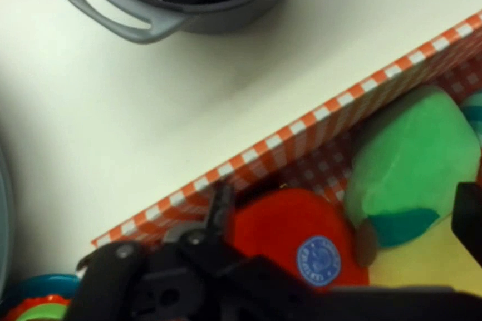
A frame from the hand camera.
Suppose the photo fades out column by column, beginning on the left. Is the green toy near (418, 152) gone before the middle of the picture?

no

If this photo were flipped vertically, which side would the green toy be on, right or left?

right

